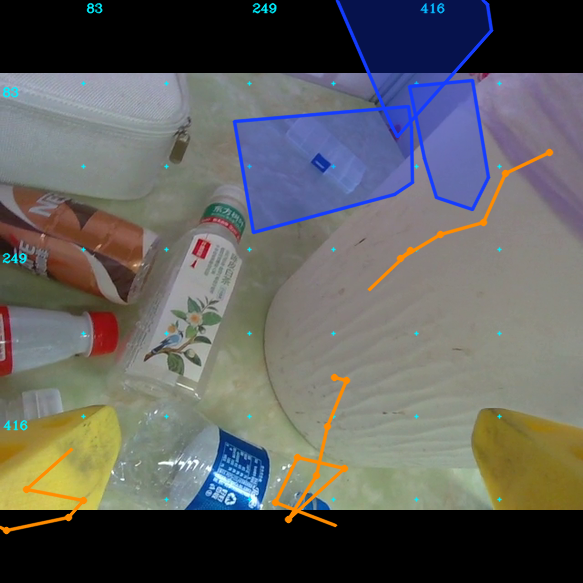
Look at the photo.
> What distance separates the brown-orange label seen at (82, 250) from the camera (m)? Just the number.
0.230
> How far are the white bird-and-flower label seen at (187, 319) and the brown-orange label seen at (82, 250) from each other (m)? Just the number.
0.080
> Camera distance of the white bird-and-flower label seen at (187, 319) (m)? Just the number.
0.244
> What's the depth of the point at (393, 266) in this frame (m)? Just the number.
0.196
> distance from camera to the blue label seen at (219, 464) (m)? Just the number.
0.216
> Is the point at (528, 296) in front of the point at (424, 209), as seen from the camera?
Yes.
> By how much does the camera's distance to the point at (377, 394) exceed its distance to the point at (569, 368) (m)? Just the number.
0.083
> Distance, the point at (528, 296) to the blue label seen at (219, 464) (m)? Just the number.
0.188
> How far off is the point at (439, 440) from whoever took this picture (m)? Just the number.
0.204
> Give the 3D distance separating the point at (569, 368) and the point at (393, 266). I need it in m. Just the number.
0.090
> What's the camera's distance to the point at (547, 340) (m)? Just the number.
0.139
